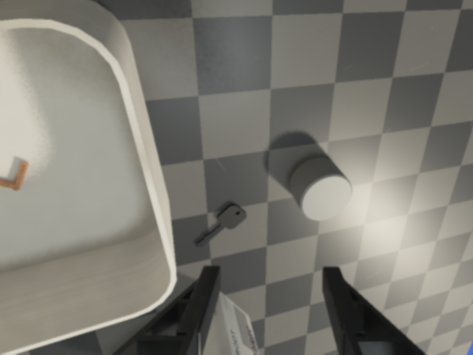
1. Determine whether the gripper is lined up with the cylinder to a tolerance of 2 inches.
Yes
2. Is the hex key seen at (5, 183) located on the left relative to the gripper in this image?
Yes
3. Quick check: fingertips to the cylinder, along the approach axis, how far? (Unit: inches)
5.2 inches
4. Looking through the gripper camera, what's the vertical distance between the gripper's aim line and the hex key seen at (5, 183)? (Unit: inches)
Up: 0.8 inches
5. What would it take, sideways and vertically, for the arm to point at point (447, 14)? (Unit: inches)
Right: 5.3 inches / up: 5.4 inches
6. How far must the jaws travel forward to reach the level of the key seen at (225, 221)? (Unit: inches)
5.7 inches
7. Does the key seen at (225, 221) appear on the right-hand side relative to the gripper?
No
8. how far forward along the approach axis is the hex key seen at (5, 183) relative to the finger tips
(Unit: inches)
3.0 inches
